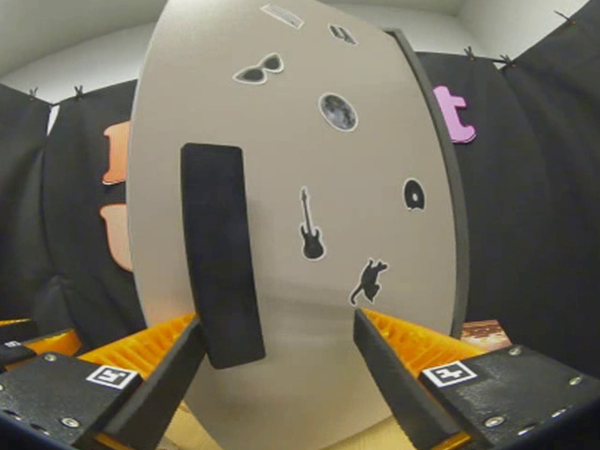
What depth would a depth sensor at the camera report for the spot at pixel (98, 265), in cm? Format: JSON
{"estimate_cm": 72.3}
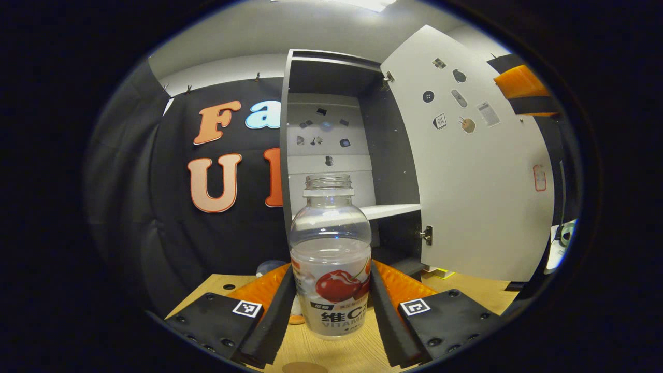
What depth would a depth sensor at the camera report for the spot at pixel (214, 119), in cm? Format: JSON
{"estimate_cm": 49.7}
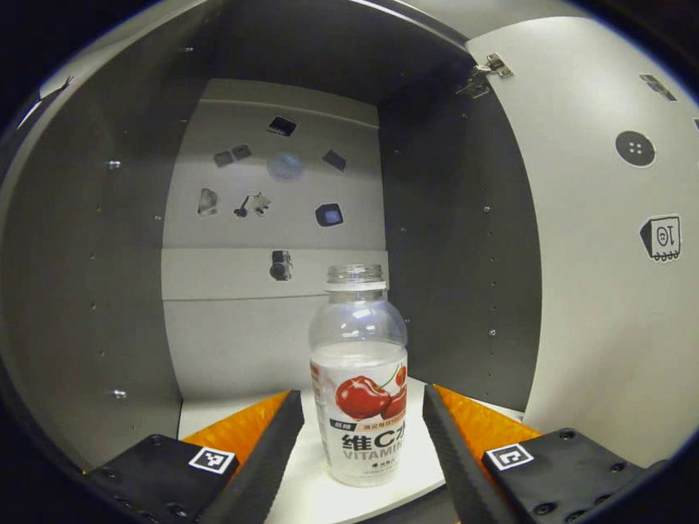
What depth would a depth sensor at the camera report for the spot at pixel (394, 449), in cm? Format: JSON
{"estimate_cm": 13.9}
